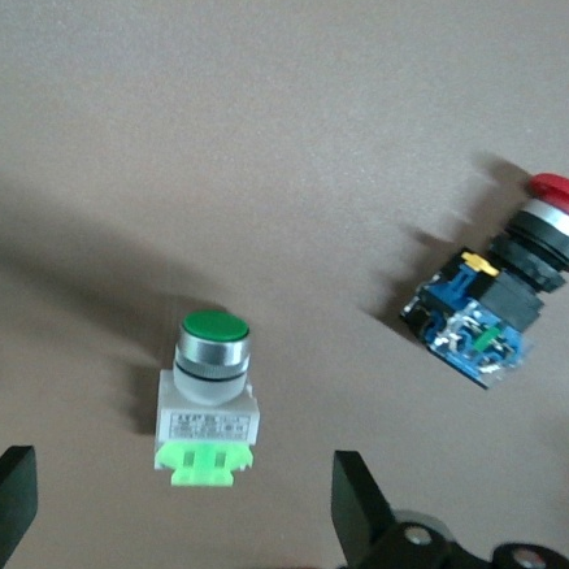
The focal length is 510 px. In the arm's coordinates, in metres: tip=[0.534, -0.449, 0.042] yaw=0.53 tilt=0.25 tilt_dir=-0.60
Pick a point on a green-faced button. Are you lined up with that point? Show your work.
Green-faced button: at (207, 395)
Spot straight below the gripper: (182, 443)
Gap right in the picture ≈ 0.010 m
Gap up in the picture ≈ 0.019 m
Picture right, in the arm's axes = (cos(yaw), sin(yaw)) = (cos(0.53), sin(0.53)) = (0.863, 0.506)
Picture up, in the arm's axes = (-sin(yaw), cos(yaw)) = (-0.506, 0.863)
Move = gap right × picture right + gap up × picture up = 0.010 × (0.863, 0.506) + 0.019 × (-0.506, 0.863) = (-0.001, 0.021) m
Target = tip + move = (0.534, -0.449) + (-0.001, 0.021) = (0.533, -0.428) m
Length of the move = √((-0.001)² + 0.021²) = 0.021 m
Lined up (within 0.02 m)? 0.021 ≥ 0.02, so no
